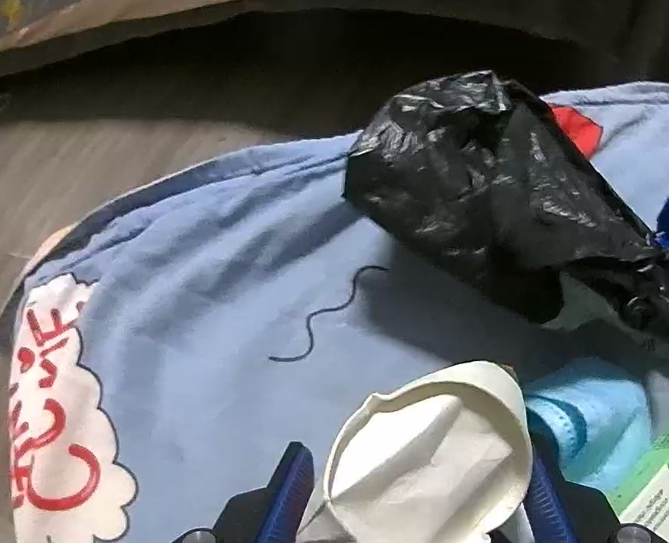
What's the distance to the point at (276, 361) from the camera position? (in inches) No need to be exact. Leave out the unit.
7
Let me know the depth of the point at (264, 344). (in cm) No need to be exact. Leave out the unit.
19
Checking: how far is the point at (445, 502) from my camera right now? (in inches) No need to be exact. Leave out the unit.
4
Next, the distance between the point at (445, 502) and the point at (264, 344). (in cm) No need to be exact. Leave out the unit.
11
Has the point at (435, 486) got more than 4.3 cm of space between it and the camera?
Yes
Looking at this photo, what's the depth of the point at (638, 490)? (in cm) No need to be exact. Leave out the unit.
10
